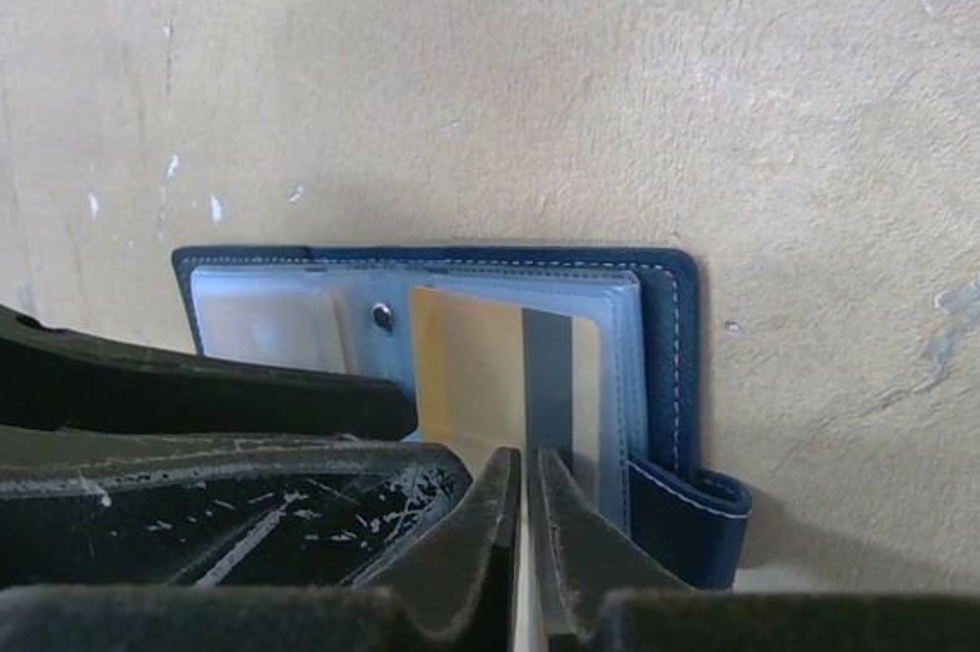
Am I, at my fingertips, closer than 62 millimetres to the card holder located at (682,524)? yes
